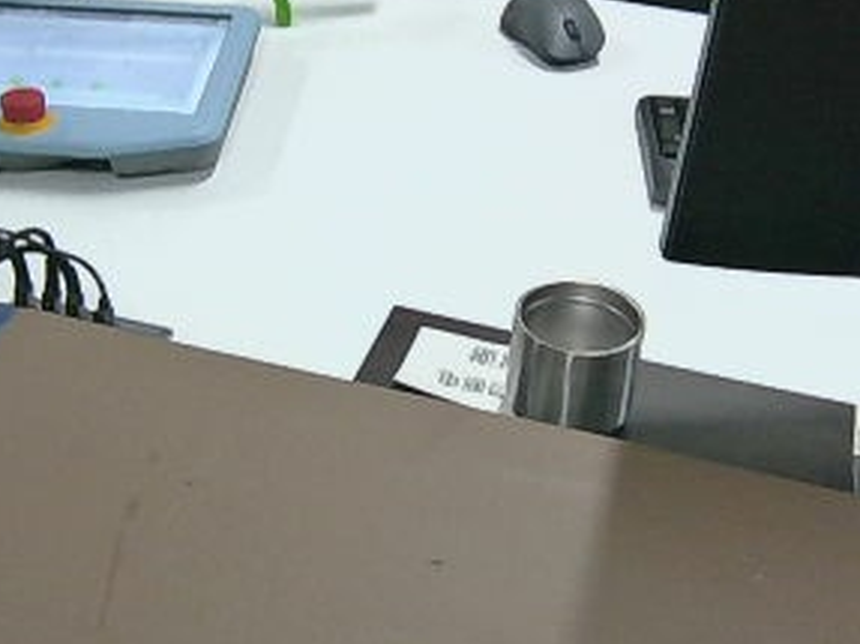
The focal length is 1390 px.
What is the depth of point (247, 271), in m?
0.819
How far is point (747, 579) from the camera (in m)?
0.499
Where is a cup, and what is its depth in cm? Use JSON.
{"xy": [573, 327], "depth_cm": 60.8}
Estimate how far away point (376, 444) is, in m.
0.547
